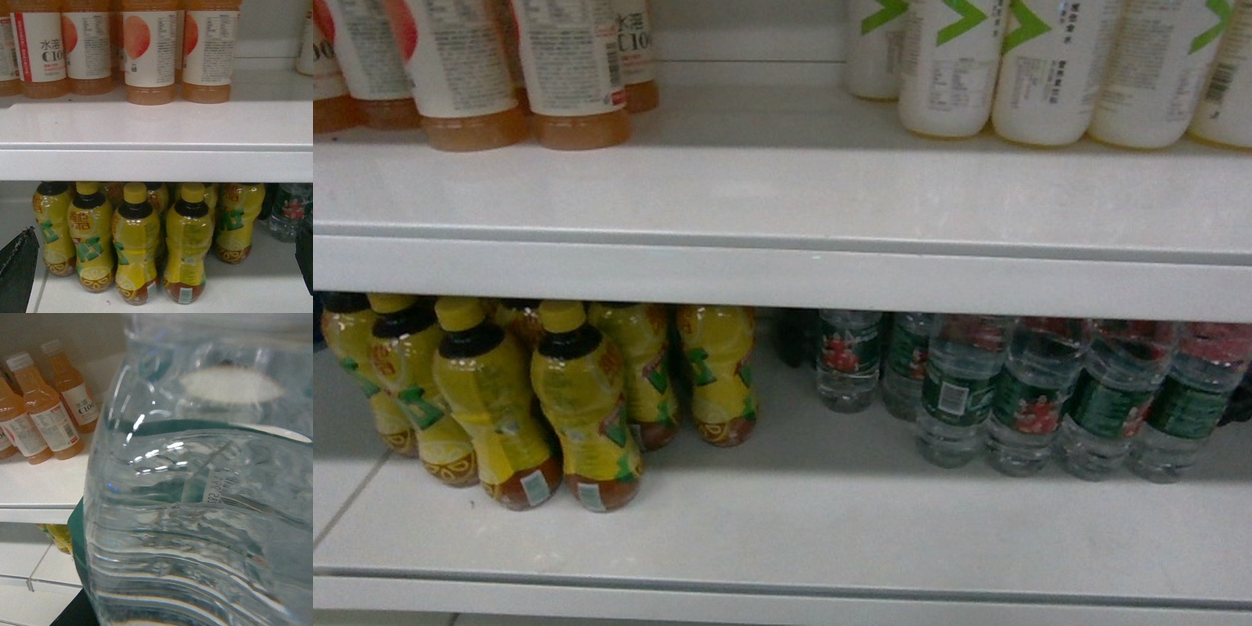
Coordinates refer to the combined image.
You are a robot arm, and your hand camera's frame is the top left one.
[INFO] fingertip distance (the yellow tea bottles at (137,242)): 0.326 m
